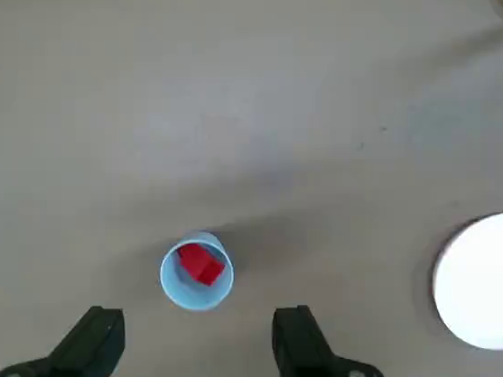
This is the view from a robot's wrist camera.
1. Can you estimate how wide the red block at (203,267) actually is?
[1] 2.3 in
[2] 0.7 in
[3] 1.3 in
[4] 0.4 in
3
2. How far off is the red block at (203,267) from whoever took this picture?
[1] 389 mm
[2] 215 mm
1
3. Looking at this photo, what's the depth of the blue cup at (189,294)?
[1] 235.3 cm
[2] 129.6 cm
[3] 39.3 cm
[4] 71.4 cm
3
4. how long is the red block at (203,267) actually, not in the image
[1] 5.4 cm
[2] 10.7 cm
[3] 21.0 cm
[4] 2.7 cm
1
